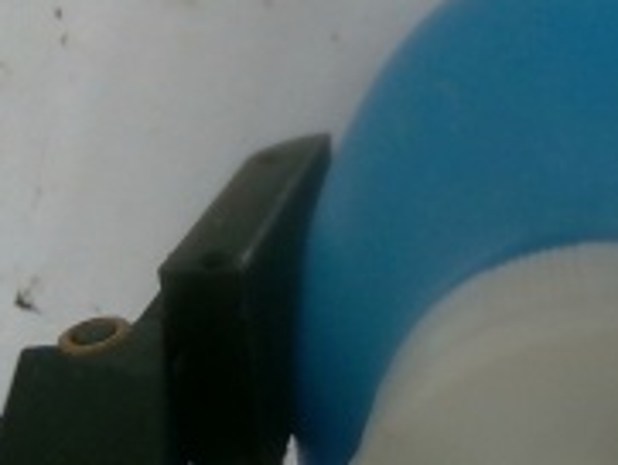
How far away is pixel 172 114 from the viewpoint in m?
0.24

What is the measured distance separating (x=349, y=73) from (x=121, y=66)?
0.07 meters

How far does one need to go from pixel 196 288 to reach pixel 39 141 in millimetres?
197

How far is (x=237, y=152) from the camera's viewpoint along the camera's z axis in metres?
0.24

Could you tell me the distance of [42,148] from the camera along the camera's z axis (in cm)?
25.6

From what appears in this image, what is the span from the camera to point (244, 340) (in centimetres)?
7.7

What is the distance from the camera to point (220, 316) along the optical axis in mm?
77

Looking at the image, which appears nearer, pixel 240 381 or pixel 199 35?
pixel 240 381

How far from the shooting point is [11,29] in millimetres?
246

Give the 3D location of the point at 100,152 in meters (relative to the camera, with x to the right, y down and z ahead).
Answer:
(-0.064, -0.026, 0.252)

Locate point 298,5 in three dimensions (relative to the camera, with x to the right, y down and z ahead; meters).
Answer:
(-0.003, -0.068, 0.222)

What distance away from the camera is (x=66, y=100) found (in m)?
0.25

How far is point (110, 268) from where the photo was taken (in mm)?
264

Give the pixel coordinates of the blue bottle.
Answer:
(595, 128)
